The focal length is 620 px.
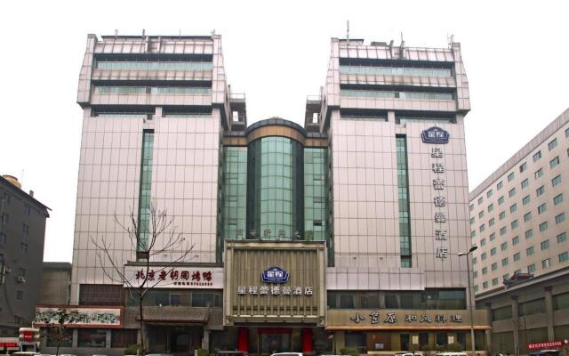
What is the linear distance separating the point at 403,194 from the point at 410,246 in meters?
6.67

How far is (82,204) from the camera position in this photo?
76.9 metres

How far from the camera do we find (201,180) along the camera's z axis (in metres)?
77.9

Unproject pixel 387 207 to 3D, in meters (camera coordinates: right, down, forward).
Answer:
(12.89, 3.74, 77.69)

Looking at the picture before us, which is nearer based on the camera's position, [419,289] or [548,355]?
[548,355]

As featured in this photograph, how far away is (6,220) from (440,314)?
5231cm

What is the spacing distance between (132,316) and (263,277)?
51.2 feet

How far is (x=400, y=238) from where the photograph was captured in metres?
77.6

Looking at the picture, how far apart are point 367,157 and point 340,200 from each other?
6.78m

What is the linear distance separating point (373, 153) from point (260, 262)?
2155cm

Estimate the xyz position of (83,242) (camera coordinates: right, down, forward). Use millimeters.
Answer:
(-24679, 7900, 75875)

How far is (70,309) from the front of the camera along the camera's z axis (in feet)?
229

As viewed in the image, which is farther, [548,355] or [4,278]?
[4,278]

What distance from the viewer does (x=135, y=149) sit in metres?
79.0

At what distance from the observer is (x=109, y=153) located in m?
78.9

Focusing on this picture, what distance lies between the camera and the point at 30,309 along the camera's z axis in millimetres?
79750

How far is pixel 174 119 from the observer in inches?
3147

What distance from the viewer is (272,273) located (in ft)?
225

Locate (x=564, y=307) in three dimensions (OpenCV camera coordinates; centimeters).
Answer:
(3579, 1651, 7900)

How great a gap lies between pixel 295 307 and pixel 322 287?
12.0 feet
